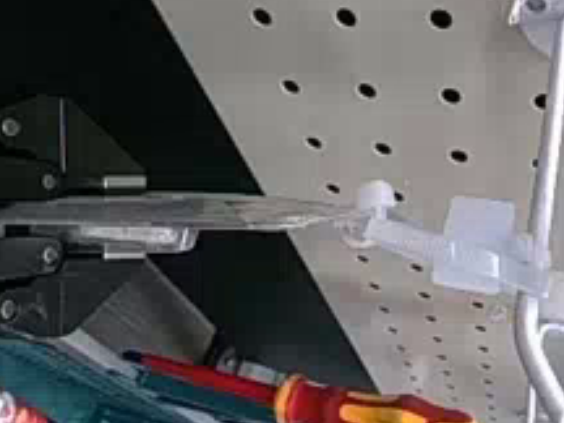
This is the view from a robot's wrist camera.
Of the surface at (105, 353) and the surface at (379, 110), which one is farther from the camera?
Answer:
The surface at (105, 353), I'd say.
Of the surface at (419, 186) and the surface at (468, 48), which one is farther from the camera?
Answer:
The surface at (419, 186), I'd say.
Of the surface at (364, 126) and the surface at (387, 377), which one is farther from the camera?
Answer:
The surface at (387, 377), I'd say.
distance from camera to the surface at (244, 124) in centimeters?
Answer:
About 23.3 cm.
